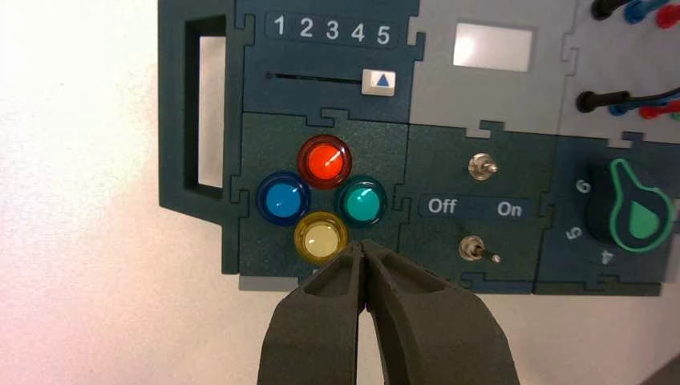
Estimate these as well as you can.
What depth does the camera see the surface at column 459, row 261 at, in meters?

0.23 m.

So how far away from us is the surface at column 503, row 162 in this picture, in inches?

9 in.

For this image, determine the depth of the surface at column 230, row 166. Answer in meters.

0.20 m.

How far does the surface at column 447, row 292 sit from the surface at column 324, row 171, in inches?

5 in.

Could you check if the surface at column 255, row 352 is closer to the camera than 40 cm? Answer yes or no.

Yes.

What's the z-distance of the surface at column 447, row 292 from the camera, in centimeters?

9 cm.

